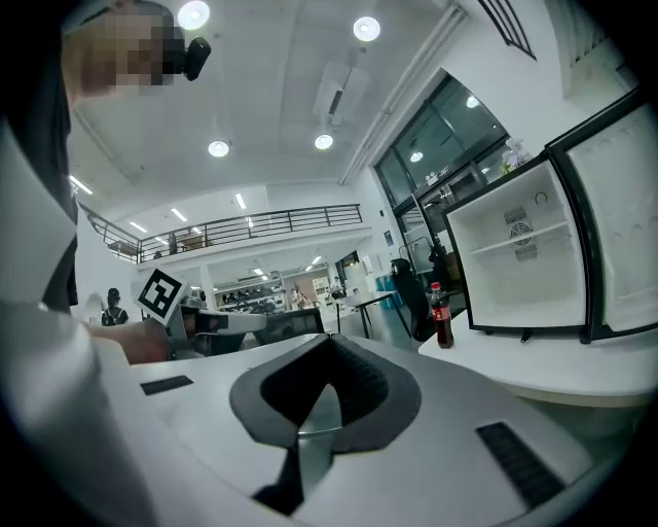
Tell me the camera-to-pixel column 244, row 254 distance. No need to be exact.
The depth is 412 cm.
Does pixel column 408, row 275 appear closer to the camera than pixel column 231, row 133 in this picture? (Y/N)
Y
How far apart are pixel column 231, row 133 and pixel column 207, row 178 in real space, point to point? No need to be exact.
Somewhere around 188 cm.
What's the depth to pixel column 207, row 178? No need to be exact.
Depth: 416 cm.
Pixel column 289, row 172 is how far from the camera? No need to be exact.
Approximately 515 cm.
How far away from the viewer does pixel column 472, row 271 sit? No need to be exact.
I'd estimate 46 cm.
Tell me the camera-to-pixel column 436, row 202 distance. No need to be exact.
Pixel column 436, row 202 sits about 324 cm away.
